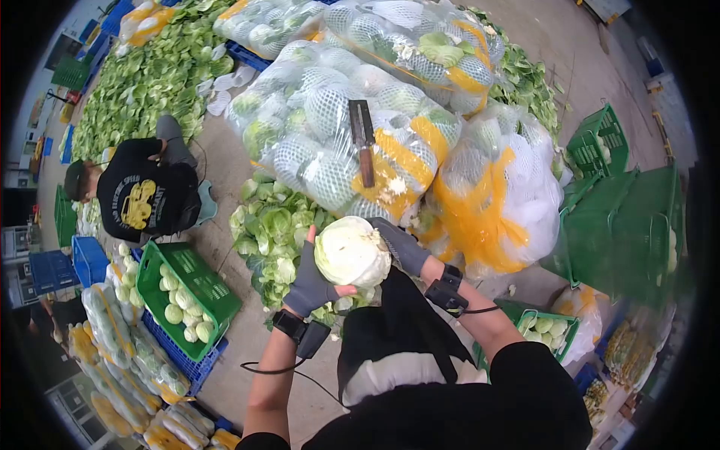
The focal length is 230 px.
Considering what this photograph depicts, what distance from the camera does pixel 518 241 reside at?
2.128 ft

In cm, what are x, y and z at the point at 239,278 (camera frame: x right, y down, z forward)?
(-75.2, 34.3, 128.4)

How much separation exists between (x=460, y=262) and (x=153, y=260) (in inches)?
68.22

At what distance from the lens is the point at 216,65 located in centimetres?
111.4

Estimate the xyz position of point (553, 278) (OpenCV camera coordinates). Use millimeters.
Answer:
(1398, 393, 1193)

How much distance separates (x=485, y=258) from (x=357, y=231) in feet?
1.86

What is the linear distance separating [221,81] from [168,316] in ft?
5.12

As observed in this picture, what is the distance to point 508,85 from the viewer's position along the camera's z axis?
0.98 meters

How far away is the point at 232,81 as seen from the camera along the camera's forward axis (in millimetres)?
1132

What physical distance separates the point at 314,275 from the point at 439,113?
56.1cm

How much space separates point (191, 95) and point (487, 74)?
180.3cm

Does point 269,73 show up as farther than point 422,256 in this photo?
Yes

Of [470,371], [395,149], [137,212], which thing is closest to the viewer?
[470,371]

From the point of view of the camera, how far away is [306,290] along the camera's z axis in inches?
14.29

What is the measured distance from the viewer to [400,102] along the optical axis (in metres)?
0.61

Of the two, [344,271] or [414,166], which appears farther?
[414,166]

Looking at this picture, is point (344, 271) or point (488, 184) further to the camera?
point (488, 184)

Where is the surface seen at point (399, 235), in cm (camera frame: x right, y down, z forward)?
(6.6, 1.8, 38.4)

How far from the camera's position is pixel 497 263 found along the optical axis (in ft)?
2.36

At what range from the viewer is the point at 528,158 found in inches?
25.20

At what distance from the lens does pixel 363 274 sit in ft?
1.18

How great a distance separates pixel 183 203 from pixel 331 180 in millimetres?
864

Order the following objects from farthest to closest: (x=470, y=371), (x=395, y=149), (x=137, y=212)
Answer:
(x=137, y=212), (x=395, y=149), (x=470, y=371)
